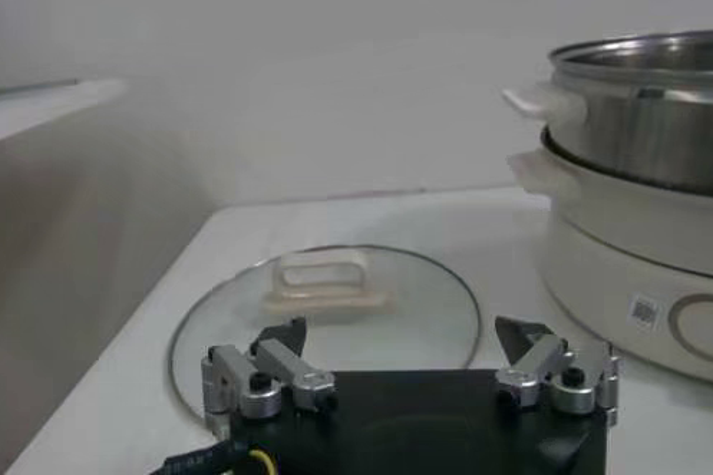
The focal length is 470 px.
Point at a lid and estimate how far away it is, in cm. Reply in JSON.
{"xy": [388, 304], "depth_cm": 46.1}
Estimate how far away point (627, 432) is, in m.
0.309
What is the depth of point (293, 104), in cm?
67.2
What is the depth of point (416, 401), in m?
0.156
